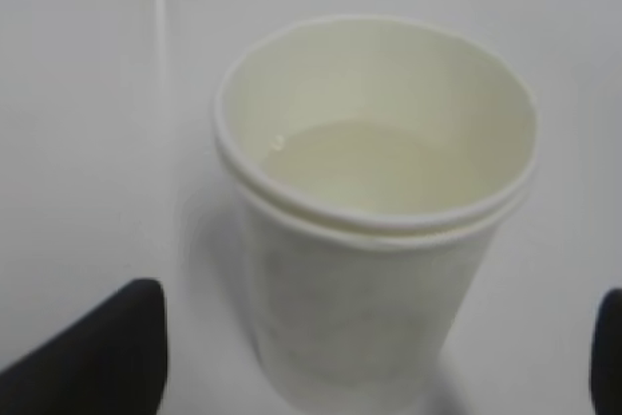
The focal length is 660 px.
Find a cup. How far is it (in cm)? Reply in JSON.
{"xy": [408, 95], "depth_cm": 17.2}
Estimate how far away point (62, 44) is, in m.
0.30
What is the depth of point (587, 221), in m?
0.24
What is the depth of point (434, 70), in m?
0.17
